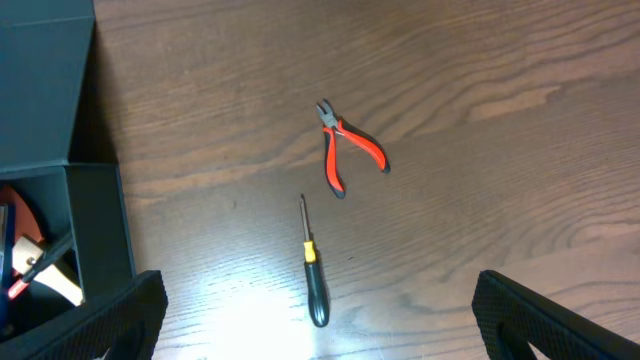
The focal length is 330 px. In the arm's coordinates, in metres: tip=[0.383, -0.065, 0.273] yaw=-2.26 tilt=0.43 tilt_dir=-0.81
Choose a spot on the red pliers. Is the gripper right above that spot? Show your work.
Red pliers: pixel (336, 126)
Where the gripper would land: (304, 208)
Offset right in the picture ≈ 0.035 m
Offset up in the picture ≈ 0.093 m
Picture right, in the arm's axes = (cos(yaw), sin(yaw)) = (cos(-2.26), sin(-2.26)) = (-0.636, -0.772)
Picture up, in the arm's axes = (-sin(yaw), cos(yaw)) = (0.772, -0.636)
Move = offset right × picture right + offset up × picture up = 0.035 × (-0.636, -0.772) + 0.093 × (0.772, -0.636) = (0.050, -0.086) m
New position = tip + move = (0.383, -0.065) + (0.050, -0.086) = (0.433, -0.151) m
Length of the move = √(0.050² + (-0.086)²) = 0.099 m
Lined up (within 0.02 m)? 0.099 ≥ 0.02, so no
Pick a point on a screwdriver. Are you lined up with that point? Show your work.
Screwdriver: pixel (318, 298)
Where the gripper would land: (304, 208)
Offset right in the picture ≈ 0.016 m
Offset up in the picture ≈ -0.102 m
Picture right, in the arm's axes = (cos(yaw), sin(yaw)) = (cos(-2.26), sin(-2.26)) = (-0.636, -0.772)
Picture up, in the arm's axes = (-sin(yaw), cos(yaw)) = (0.772, -0.636)
Move = offset right × picture right + offset up × picture up = 0.016 × (-0.636, -0.772) + (-0.102) × (0.772, -0.636) = (-0.089, 0.053) m
New position = tip + move = (0.383, -0.065) + (-0.089, 0.053) = (0.294, -0.012) m
Length of the move = √((-0.089)² + 0.053²) = 0.104 m
Lined up (within 0.02 m)? 0.104 ≥ 0.02, so no
